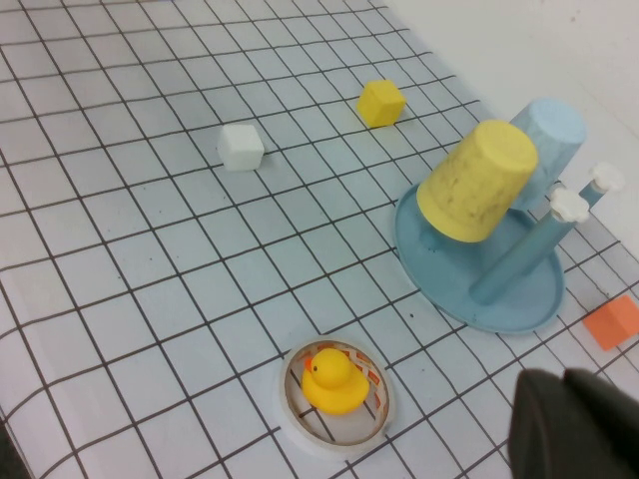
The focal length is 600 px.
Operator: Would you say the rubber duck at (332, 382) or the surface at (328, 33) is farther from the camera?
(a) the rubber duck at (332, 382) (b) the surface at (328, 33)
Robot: b
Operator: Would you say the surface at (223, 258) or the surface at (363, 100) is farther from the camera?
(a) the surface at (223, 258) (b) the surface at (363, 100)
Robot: b
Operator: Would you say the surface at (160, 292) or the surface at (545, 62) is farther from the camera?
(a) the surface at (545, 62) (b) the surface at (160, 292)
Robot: a
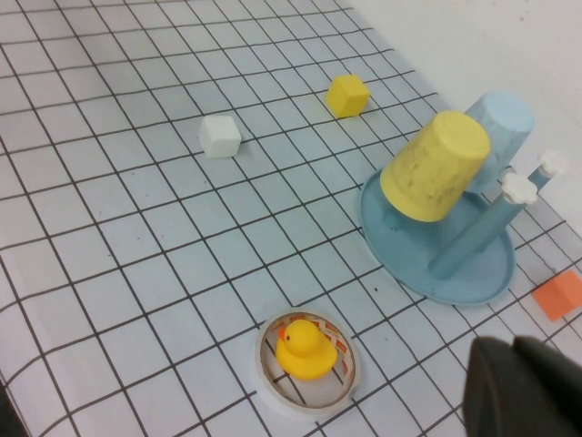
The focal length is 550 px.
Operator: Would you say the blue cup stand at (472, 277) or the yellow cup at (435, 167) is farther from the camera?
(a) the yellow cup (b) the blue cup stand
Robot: b
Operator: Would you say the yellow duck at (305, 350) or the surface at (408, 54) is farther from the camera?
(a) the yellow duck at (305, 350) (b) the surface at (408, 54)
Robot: b
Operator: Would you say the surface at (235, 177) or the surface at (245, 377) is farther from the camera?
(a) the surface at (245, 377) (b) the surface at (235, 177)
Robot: b
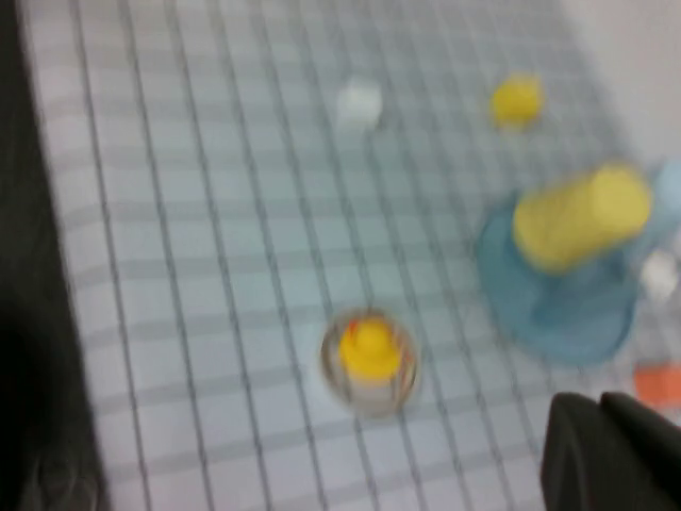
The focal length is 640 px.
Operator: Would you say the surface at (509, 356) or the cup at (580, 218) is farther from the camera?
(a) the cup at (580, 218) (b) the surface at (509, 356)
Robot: b
